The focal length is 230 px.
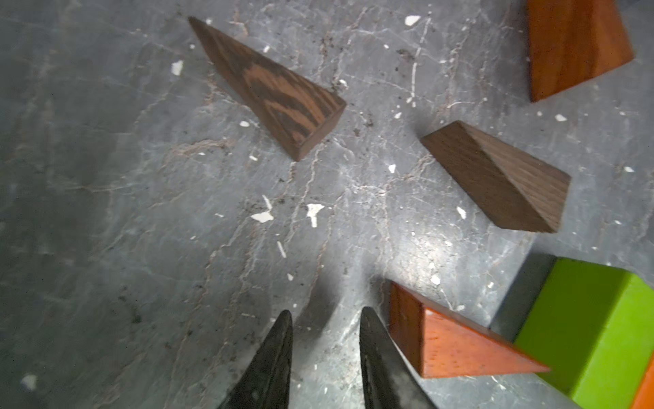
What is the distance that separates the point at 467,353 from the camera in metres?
0.087

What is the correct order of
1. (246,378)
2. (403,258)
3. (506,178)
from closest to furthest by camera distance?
1. (246,378)
2. (506,178)
3. (403,258)

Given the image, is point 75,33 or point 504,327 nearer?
point 75,33

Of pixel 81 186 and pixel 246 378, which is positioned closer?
pixel 246 378

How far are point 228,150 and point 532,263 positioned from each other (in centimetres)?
17.0

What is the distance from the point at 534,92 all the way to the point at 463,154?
0.073 m

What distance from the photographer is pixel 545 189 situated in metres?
0.096

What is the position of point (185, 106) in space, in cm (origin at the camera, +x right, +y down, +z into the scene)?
(-6.3, -3.8, 10.3)

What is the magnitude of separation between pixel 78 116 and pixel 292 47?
0.097 m

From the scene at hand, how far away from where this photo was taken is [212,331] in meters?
0.101

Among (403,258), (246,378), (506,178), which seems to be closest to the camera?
(246,378)

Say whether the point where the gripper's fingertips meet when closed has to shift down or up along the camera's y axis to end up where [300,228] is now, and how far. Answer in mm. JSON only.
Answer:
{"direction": "up", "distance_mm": 36}

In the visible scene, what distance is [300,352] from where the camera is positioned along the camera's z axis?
0.347 feet

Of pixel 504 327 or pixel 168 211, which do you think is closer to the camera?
pixel 168 211

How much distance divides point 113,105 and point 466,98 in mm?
170

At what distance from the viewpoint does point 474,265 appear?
0.396ft

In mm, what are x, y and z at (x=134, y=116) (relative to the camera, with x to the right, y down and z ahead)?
(-84, -32, 99)

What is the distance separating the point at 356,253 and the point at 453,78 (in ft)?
0.332

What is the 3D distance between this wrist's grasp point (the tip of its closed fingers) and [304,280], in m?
0.021

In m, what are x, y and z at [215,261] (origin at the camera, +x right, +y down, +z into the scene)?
(-0.049, 0.027, 0.102)

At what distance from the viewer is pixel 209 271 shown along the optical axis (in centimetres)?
10.1

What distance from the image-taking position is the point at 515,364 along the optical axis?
91 mm

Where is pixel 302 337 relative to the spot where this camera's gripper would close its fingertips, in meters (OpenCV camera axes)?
(-0.011, 0.011, 0.011)

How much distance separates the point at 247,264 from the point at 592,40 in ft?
0.612

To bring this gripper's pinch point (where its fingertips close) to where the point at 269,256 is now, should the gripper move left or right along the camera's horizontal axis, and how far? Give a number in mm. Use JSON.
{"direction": "left", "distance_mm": 26}

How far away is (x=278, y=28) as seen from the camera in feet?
0.361

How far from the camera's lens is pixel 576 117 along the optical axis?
134 millimetres
